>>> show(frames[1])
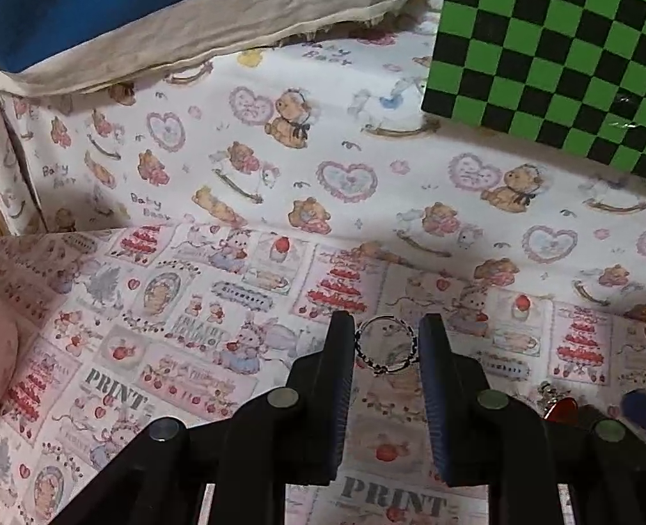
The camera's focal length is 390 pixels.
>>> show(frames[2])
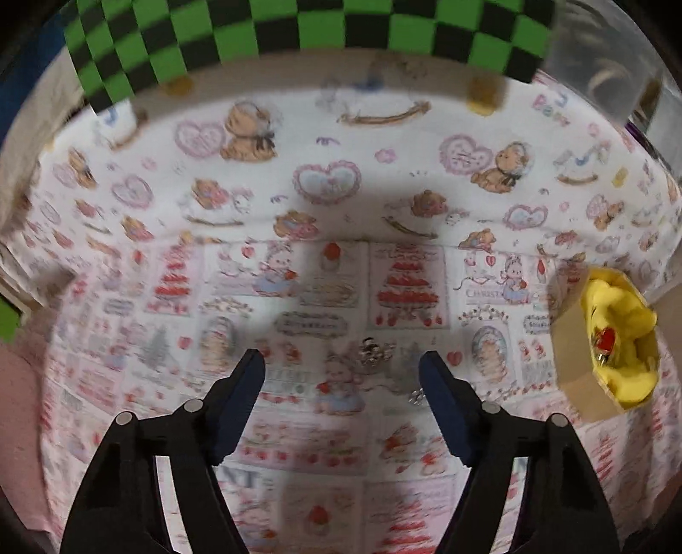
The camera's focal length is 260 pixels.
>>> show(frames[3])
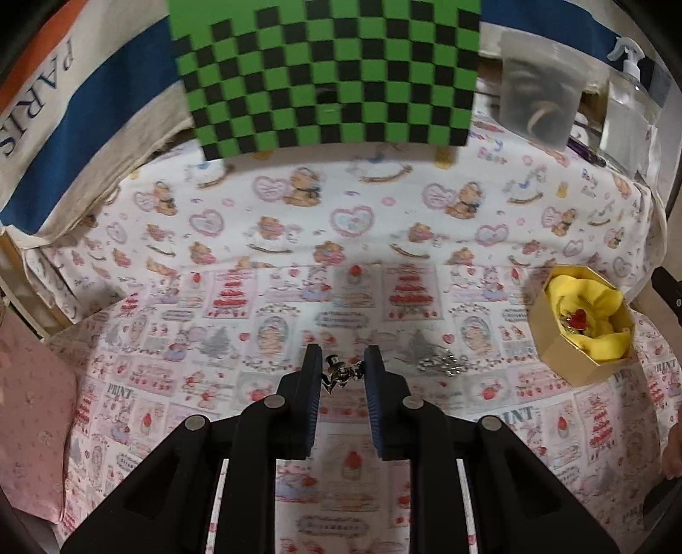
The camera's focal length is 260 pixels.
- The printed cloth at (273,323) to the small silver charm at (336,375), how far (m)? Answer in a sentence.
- The Euclidean distance from the printed cloth at (273,323) to the small silver charm at (336,375) measures 0.114 m.
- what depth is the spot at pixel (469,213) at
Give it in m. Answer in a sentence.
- The z-distance from the camera to the spot at pixel (469,213) is 0.202 m.
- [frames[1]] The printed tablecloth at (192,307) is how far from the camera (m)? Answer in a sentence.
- The distance between the lens and the printed tablecloth at (192,307) is 0.260 m.
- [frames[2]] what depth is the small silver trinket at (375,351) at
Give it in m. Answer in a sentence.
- Seen from the camera, the small silver trinket at (375,351) lies at a depth of 0.152 m.
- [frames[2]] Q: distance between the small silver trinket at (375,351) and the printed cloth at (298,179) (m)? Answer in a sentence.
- The distance from the small silver trinket at (375,351) to the printed cloth at (298,179) is 0.109 m.
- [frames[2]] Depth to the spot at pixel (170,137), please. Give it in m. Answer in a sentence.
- The estimated depth of the spot at pixel (170,137) from the camera is 0.098 m.
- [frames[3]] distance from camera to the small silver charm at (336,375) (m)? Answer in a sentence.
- The camera is separated from the small silver charm at (336,375) by 0.125 m.
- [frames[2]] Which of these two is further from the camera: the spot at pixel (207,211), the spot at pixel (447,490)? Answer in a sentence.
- Of the spot at pixel (207,211) and the spot at pixel (447,490), the more remote from the camera is the spot at pixel (207,211).
